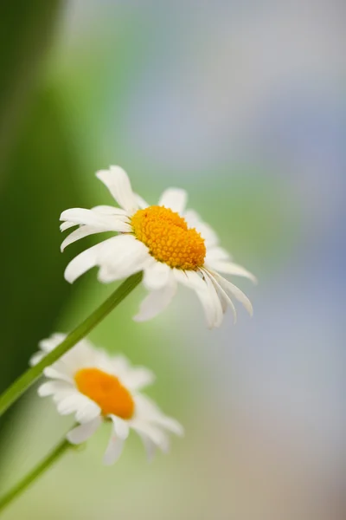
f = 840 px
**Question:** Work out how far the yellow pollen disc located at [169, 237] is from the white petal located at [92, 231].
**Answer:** Roughly 13 mm

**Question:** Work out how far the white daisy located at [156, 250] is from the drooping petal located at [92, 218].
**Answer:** Roughly 12 mm

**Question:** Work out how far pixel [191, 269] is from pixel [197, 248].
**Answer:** Roughly 4 mm

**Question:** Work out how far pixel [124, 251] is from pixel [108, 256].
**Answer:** Roughly 3 mm

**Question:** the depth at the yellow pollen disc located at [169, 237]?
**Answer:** Roughly 145 mm

